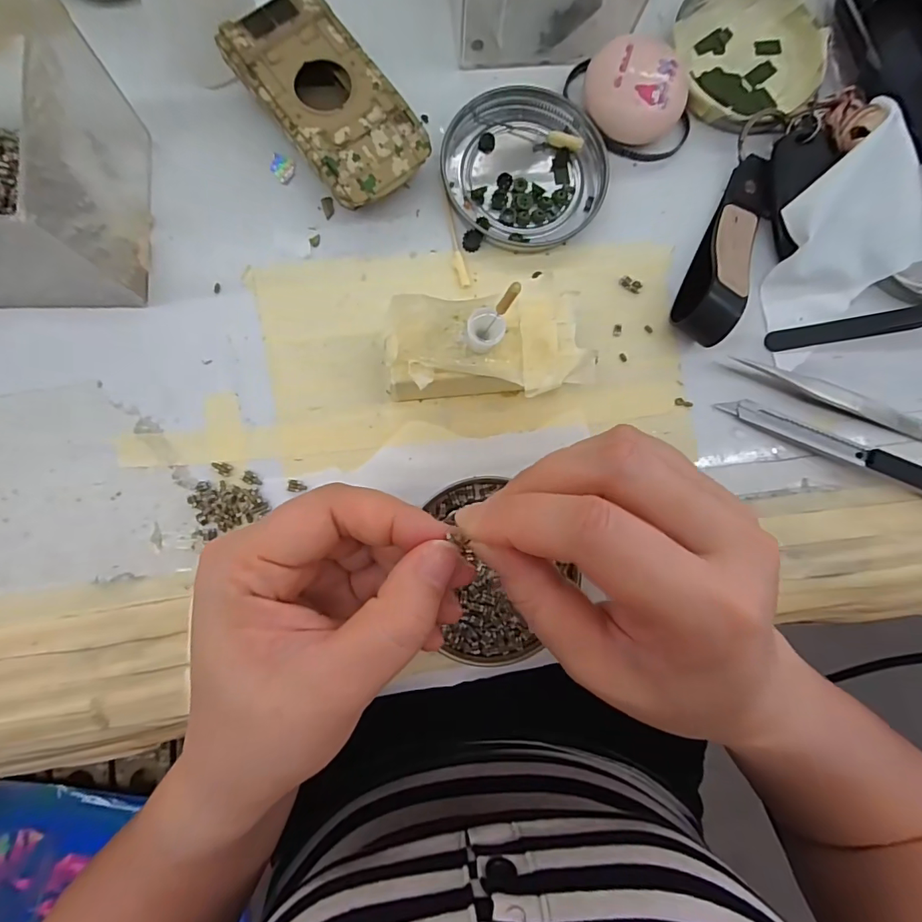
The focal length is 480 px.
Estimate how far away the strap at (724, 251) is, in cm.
22.8
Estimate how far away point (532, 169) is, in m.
0.231
